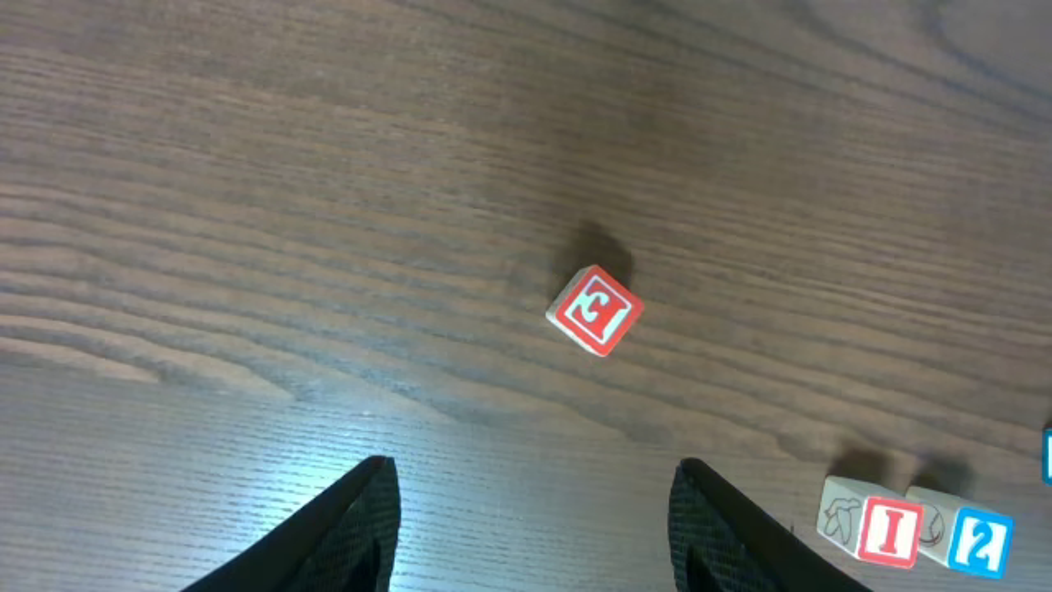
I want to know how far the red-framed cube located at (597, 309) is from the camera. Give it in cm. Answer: 23.3cm.
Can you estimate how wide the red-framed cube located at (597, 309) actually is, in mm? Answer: 32mm.
